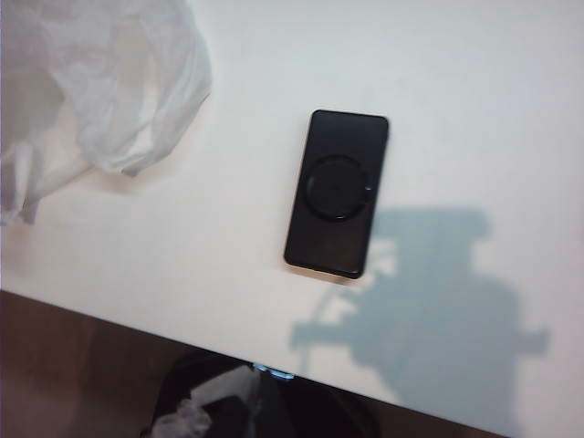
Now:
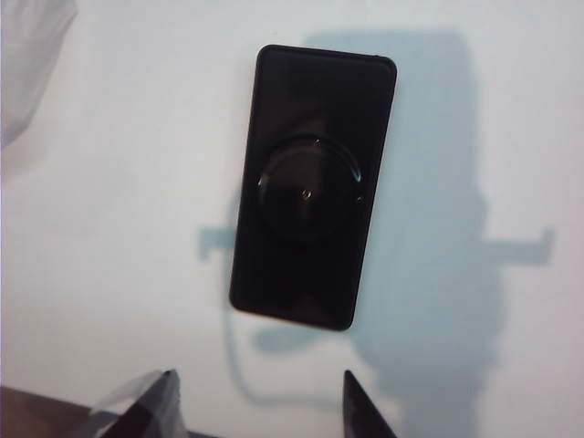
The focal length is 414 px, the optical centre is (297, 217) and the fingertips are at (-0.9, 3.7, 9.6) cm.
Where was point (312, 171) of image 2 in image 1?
[340, 173]
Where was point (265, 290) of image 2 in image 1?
[307, 247]
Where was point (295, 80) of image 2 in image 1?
[332, 126]
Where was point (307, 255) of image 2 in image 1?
[335, 225]
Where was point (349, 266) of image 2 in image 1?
[361, 233]
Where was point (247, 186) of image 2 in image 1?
[300, 183]
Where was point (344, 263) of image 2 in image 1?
[358, 231]
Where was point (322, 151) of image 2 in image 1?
[347, 163]
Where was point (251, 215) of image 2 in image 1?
[302, 200]
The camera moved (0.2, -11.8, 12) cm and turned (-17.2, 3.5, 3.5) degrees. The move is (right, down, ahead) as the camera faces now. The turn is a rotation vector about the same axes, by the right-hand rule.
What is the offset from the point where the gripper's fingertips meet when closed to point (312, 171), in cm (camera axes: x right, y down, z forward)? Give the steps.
In image 1: (340, 173)
Lens distortion: small
Without the rotation = (340, 173) rotated by (17.2, -3.5, -3.5) degrees = (310, 37)
Disparity in y = 37 - 171 = -134 px
Pixels from centre = 37 - 217 = -180 px
Depth = (focal length × move down - pixels from centre × move ahead) / disparity = (414 × (-11.8) - (-180) × 12) / (-134) = (-4885.2 - (-2160)) / (-134) = -2725.2 / (-134) = 20.3 cm
Right of the camera = (x - centre x) × depth / focal length = (312 - 297) × 20.3 / 414 = 0.7 cm
Down from the camera = (y - centre y) × depth / focal length = (171 - 217) × 20.3 / 414 = -2.3 cm
Offset = (right, down, depth) - fingertips = (0.7, -2.3, 20.3) - (-0.9, 3.7, 9.6) = (1.6, -6.0, 10.7) cm
Between the fingers? no
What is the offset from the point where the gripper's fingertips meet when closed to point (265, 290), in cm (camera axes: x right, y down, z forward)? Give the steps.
In image 1: (307, 247)
Lens distortion: small
Without the rotation = (307, 247) rotated by (17.2, -3.5, -3.5) degrees = (279, 121)
Disparity in y = 121 - 290 = -169 px
Pixels from centre = 121 - 217 = -96 px
Depth = (focal length × move down - pixels from centre × move ahead) / disparity = (414 × (-11.8) - (-96) × 12) / (-169) = (-4885.2 - (-1152)) / (-169) = -3733.2 / (-169) = 22.1 cm
Right of the camera = (x - centre x) × depth / focal length = (265 - 297) × 22.1 / 414 = -1.7 cm
Down from the camera = (y - centre y) × depth / focal length = (290 - 217) × 22.1 / 414 = 3.9 cm
Offset = (right, down, depth) - fingertips = (-1.7, 3.9, 22.1) - (-0.9, 3.7, 9.6) = (-0.8, 0.2, 12.5) cm
Between the fingers? no
